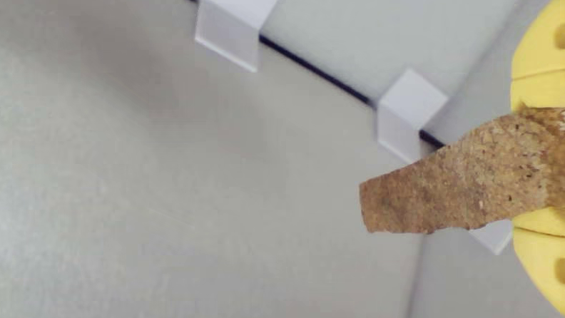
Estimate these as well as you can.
Which of pixel (294, 115) and pixel (113, 155) is at the front, depth-wise?
A. pixel (294, 115)
B. pixel (113, 155)
-> B. pixel (113, 155)
Which of pixel (246, 158) and pixel (93, 138) is at the front, depth-wise?
A. pixel (93, 138)
B. pixel (246, 158)
-> A. pixel (93, 138)
Which of pixel (130, 142) and pixel (247, 66) is at the front, depth-wise?
A. pixel (247, 66)
B. pixel (130, 142)
-> B. pixel (130, 142)
Report the depth value at pixel (224, 234).
A. 951 mm
B. 484 mm
-> B. 484 mm
From pixel (224, 234), how far is pixel (294, 115)?
A. 160 mm
B. 94 mm
-> A. 160 mm
